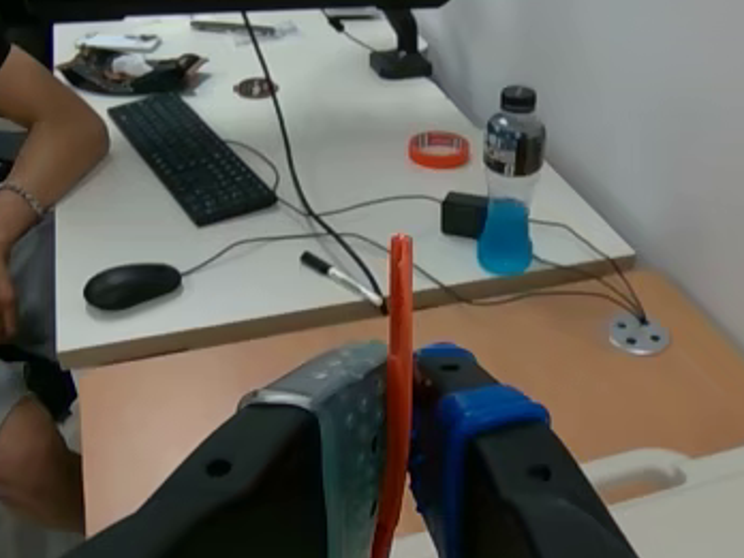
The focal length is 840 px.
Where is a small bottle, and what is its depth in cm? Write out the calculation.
Location: (518, 137)
Edges: (508, 275), (519, 87)
Span in pixels = √((519 - 508)² + (275 - 87)²) = 188 px
Actual span ≈ 22.3 cm
Distance from the camera = focal length · actual span / span in pixels = 840 · 22.3 / 188 = 99.6 cm
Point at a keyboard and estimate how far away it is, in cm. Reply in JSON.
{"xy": [195, 163], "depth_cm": 115.2}
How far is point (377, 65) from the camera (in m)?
1.49
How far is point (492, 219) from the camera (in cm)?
100.5
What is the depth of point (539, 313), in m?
0.98
